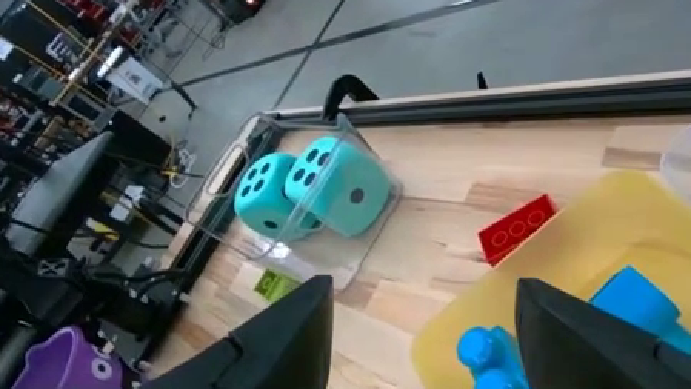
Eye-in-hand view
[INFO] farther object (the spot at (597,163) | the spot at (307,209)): The spot at (307,209).
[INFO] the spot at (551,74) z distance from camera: 174.0cm.
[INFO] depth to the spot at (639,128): 37.9cm.
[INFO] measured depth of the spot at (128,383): 61.4cm.
